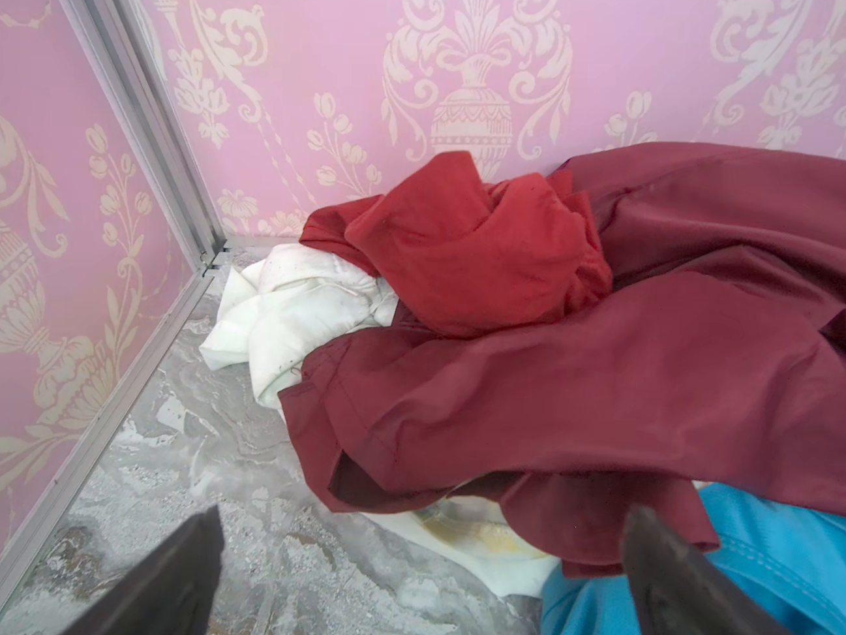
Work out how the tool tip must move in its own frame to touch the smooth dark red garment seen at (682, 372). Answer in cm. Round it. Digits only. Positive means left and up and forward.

(-13, -5, 11)

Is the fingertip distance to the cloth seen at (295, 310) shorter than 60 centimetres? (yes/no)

Yes

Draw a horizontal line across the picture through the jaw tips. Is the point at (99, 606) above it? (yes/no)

No

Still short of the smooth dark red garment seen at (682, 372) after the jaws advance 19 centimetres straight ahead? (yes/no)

No

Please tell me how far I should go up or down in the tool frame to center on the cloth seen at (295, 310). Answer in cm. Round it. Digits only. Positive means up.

-9

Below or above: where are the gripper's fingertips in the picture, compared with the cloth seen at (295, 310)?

Below

